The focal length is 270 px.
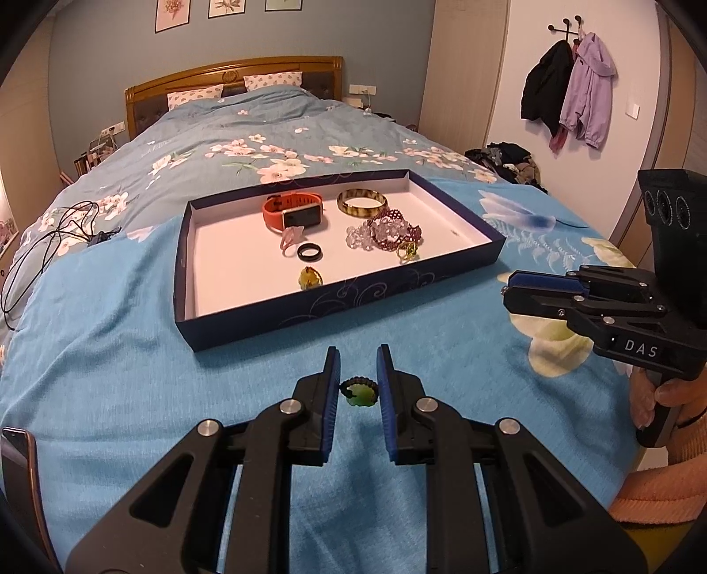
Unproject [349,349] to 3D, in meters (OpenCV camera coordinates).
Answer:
(-0.005, 0.043, 0.177)

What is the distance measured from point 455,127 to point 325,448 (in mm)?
2486

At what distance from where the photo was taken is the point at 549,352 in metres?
0.183

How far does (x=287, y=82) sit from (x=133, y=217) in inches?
68.04

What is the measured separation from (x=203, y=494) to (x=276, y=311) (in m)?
0.133

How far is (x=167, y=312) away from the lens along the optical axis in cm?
17.8

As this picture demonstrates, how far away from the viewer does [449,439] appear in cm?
6.3

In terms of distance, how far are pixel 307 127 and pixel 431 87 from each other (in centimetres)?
177.6

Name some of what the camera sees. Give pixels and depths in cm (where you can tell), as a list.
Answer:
- dark blue tray [340, 296]: 18.8 cm
- black ring [309, 252]
- green stone [359, 392]: 12.1 cm
- orange watch [293, 211]: 25.4 cm
- purple bead bracelet [393, 227]
- brown bangle [363, 203]

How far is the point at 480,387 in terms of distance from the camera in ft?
0.528

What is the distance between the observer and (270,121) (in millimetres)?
1161

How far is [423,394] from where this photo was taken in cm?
8.9

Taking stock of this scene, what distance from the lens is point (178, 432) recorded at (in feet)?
0.383

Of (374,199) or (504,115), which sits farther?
(504,115)

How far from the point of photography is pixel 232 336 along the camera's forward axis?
0.167m

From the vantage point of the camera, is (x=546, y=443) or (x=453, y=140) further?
(x=453, y=140)

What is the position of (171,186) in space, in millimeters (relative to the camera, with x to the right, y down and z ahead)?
(-387, -206, 446)

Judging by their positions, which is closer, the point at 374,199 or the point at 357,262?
the point at 357,262
